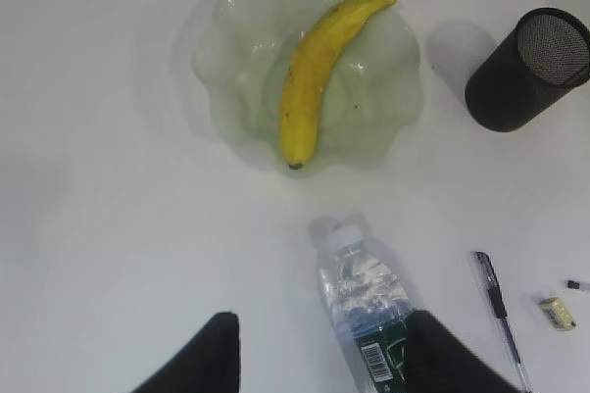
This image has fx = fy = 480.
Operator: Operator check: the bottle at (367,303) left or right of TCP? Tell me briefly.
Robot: In this image, the bottle at (367,303) sits on the gripper's right.
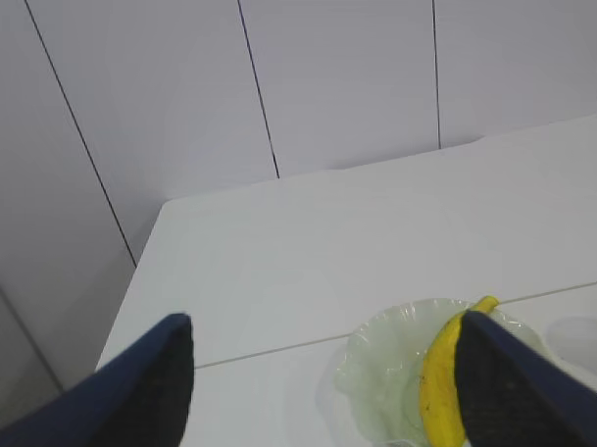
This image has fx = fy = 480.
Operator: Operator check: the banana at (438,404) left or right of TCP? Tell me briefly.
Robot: In this image, the banana at (438,404) sits on the gripper's right.
